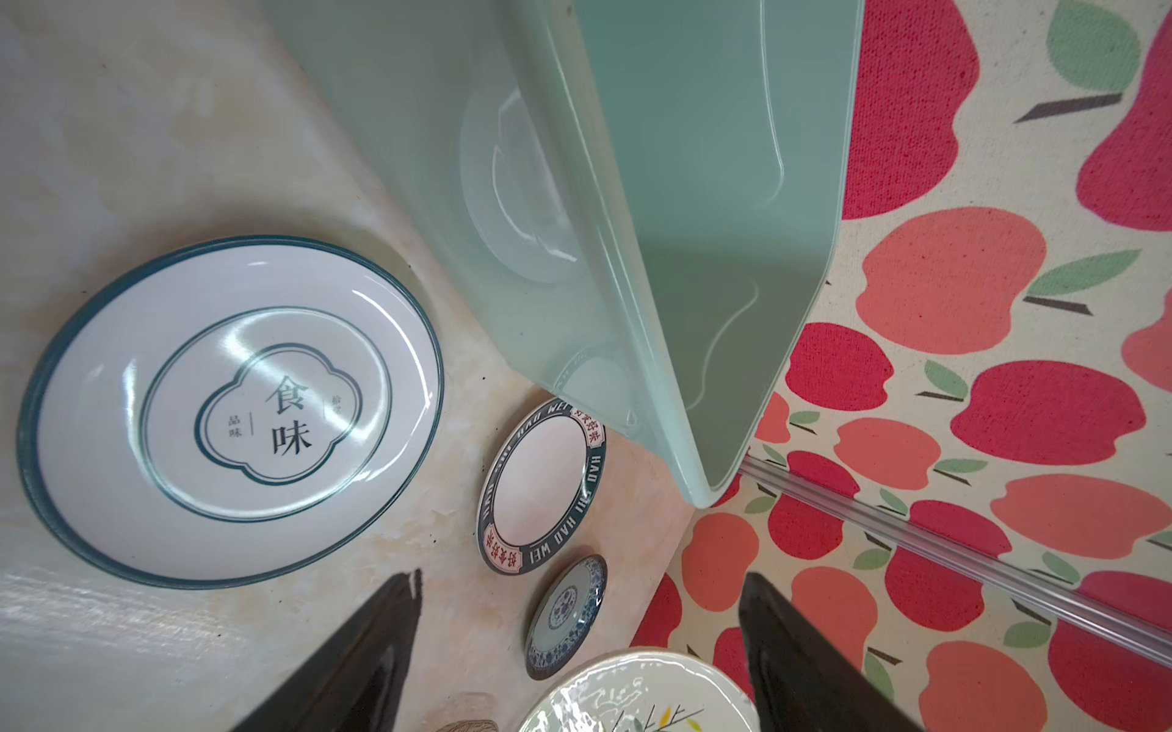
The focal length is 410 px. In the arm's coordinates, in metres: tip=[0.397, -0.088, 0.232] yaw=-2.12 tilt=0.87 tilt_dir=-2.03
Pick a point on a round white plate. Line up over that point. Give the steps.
Round white plate: pixel (234, 398)
Where the gripper would land: (277, 355)
Error right in the image ≈ -0.023 m
Error up in the image ≈ -0.015 m
Image right, in the arm's axes = (cos(yaw), sin(yaw)) = (cos(-2.12), sin(-2.12)) = (-0.522, -0.853)
Image up, in the arm's axes = (-sin(yaw), cos(yaw)) = (0.853, -0.522)
Move = error right * image right + error up * image up = -0.023 * (-0.522, -0.853) + (-0.015) * (0.853, -0.522) = (-0.001, 0.027) m
New position = tip + move = (0.397, -0.088) + (-0.001, 0.027) = (0.396, -0.061) m
Distance to move = sqrt((-0.001)^2 + 0.027^2) = 0.027 m
Lined up to begin with (within 0.02 m)? 0.027 >= 0.02, so no
